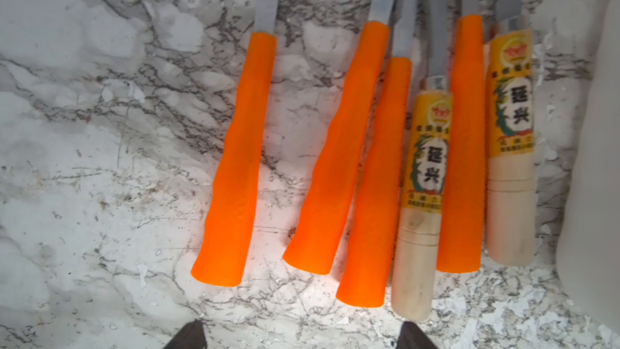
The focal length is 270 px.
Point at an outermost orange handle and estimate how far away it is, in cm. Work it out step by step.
Pixel: (219, 266)
Endpoints: (214, 284), (275, 38)
Apparent size = sqrt((275 - 214)^2 + (284 - 38)^2) = 253 px
Real size ≈ 14.4 cm
Distance from the camera = focal length * real size / apparent size = 270 * 14.4 / 253 = 15.4 cm
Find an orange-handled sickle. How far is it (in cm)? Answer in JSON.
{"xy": [376, 208], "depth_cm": 16.4}
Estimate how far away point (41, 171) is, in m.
0.174
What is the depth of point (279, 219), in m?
0.182
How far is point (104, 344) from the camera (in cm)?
19.2
